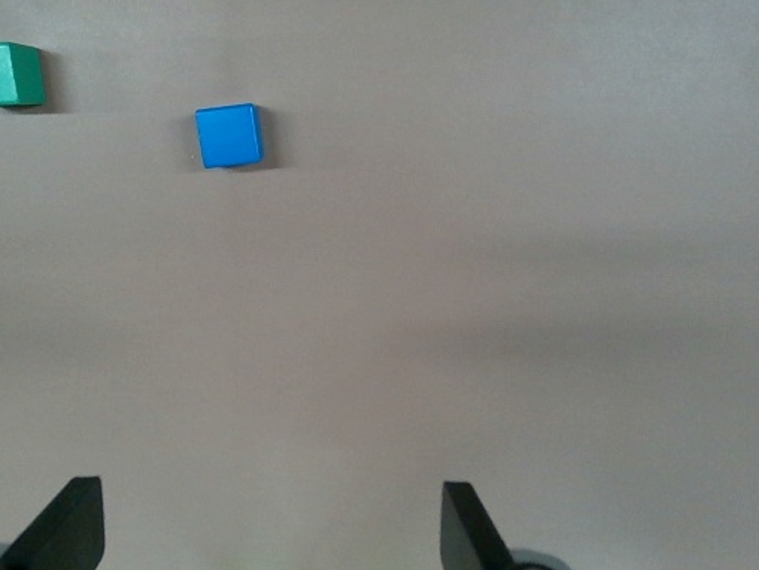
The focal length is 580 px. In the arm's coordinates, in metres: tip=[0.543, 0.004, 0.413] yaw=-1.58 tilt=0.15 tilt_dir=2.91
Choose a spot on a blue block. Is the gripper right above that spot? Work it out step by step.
Blue block: pixel (228, 129)
Where the gripper would land: (314, 235)
Offset right in the image ≈ -0.071 m
Offset up in the image ≈ 0.101 m
Image right, in the arm's axes = (cos(yaw), sin(yaw)) = (cos(-1.58), sin(-1.58)) = (-0.009, -1.000)
Image up, in the arm's axes = (-sin(yaw), cos(yaw)) = (1.000, -0.009)
Move = offset right × image right + offset up × image up = -0.071 × (-0.009, -1.000) + 0.101 × (1.000, -0.009) = (0.102, 0.070) m
New position = tip + move = (0.543, 0.004) + (0.102, 0.070) = (0.645, 0.074) m
Distance to move = √(0.102² + 0.070²) = 0.124 m
Lined up (within 0.02 m)? 0.124 ≥ 0.02, so no
